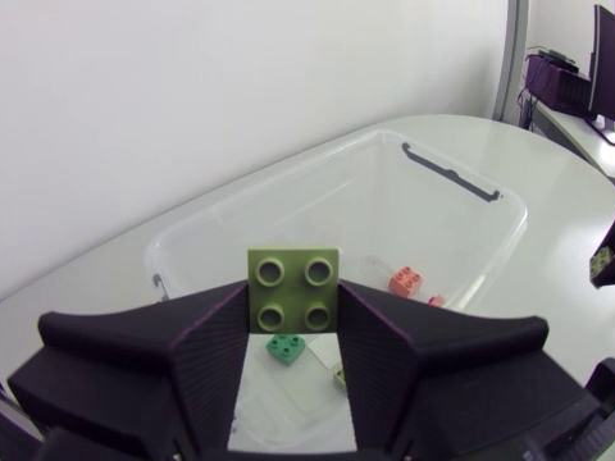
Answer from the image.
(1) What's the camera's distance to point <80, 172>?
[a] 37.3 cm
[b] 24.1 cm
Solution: a
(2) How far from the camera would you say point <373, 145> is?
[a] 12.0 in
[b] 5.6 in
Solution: a
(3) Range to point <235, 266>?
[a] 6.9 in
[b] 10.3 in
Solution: b
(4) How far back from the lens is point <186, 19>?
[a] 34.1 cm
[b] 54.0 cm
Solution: a
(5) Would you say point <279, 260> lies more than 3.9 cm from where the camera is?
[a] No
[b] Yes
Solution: b
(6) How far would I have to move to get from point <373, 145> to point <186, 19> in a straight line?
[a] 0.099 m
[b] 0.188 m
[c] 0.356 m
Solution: c
